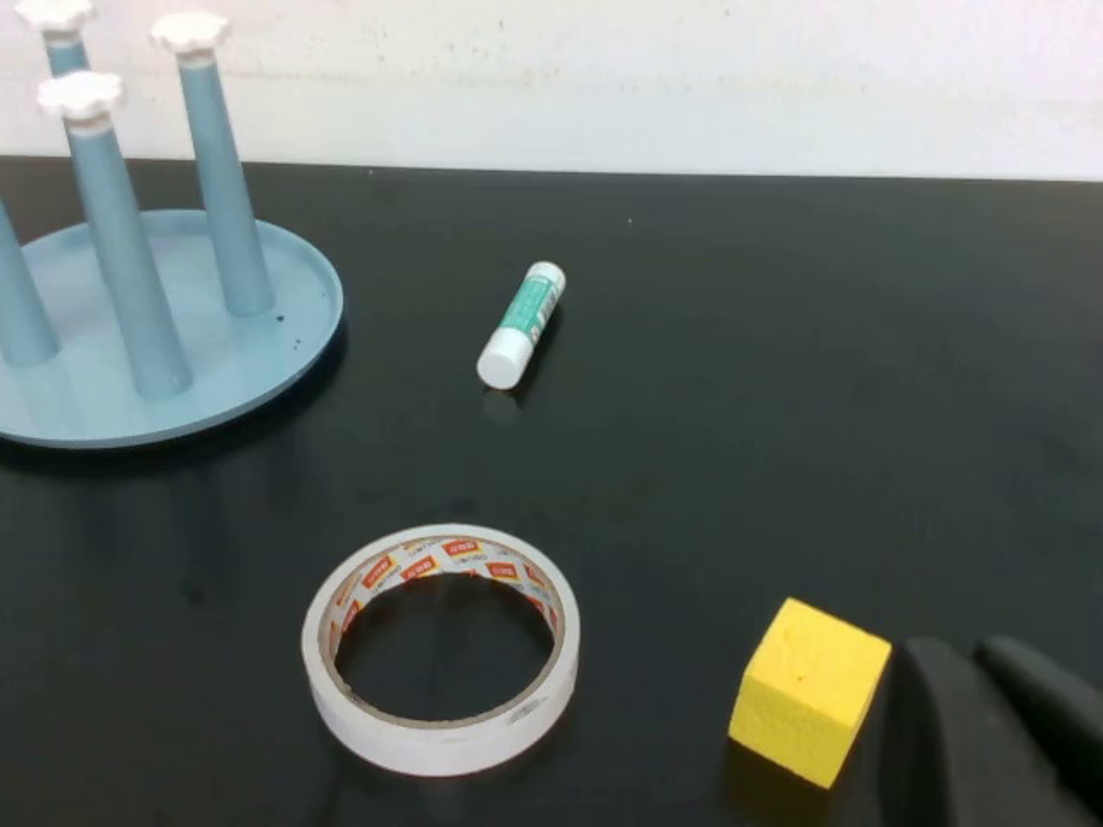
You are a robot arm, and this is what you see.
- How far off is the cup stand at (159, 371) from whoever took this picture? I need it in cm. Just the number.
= 46.4
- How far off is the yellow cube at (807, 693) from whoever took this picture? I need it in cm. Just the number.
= 31.0
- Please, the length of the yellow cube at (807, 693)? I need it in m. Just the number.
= 0.050
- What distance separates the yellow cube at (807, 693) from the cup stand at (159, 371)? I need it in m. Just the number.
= 0.309
